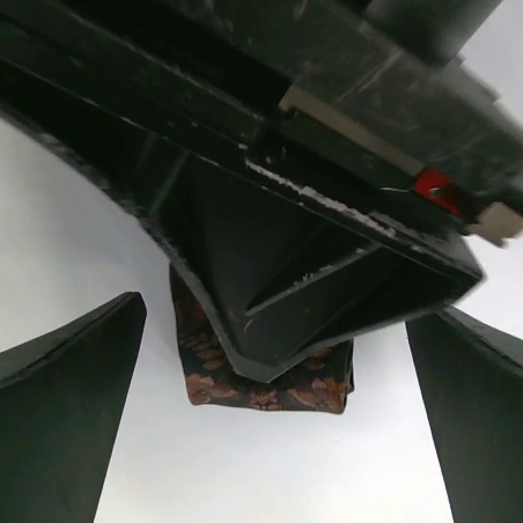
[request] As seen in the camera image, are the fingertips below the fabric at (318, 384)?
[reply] No.
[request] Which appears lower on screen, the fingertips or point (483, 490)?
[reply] Point (483, 490).
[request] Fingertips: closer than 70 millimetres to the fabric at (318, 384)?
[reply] Yes.
